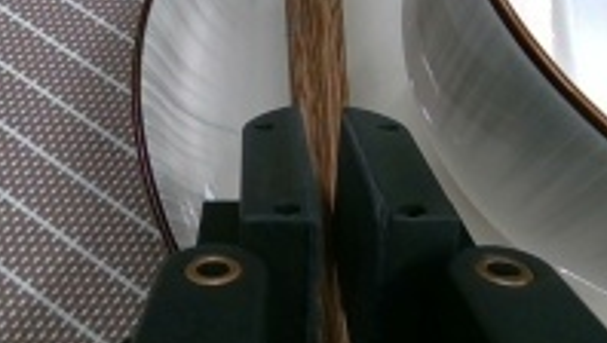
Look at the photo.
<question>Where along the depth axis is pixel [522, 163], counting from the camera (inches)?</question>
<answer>4.0</answer>
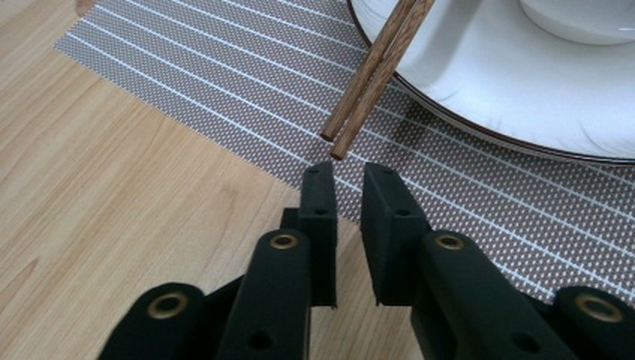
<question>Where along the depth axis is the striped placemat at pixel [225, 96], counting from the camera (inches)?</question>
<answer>6.4</answer>
